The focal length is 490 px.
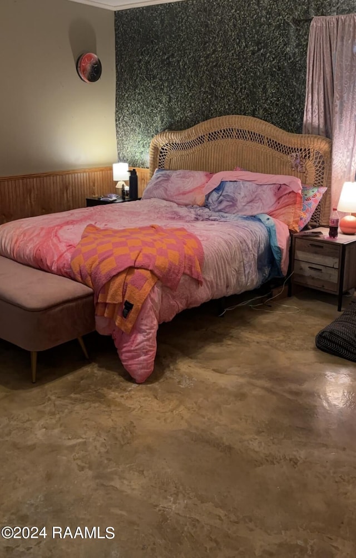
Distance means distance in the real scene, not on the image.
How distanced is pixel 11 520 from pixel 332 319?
2.48 m

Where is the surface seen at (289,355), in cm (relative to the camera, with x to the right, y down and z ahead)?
(67, 46, 296)

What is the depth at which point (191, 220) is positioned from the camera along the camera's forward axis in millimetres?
3861

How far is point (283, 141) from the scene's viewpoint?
13.6ft

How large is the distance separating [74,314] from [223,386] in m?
0.90

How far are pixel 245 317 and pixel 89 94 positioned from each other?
3.16 metres

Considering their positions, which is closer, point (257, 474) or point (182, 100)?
point (257, 474)

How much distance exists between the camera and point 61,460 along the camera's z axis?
2.07 metres

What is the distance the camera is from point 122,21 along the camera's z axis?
5227 mm

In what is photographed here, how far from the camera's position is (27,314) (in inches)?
101

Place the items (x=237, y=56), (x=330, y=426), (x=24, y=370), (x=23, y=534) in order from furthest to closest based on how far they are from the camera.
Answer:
(x=237, y=56) > (x=24, y=370) > (x=330, y=426) > (x=23, y=534)

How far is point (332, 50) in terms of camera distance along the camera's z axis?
377 cm

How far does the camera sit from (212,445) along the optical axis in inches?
85.0

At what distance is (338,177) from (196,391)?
2.23 meters

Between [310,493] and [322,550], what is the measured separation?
261 millimetres

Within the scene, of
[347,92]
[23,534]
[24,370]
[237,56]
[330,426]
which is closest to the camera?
[23,534]

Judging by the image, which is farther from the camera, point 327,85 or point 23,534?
point 327,85

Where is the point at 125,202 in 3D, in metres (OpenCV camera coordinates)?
(-0.50, -0.74, 4.79)

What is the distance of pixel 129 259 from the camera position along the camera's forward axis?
2.73m

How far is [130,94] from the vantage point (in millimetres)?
5375

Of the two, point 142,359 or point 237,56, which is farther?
point 237,56

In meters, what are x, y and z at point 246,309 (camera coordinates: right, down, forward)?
(0.51, 0.23, 3.71)

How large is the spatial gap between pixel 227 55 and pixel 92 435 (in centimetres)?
364
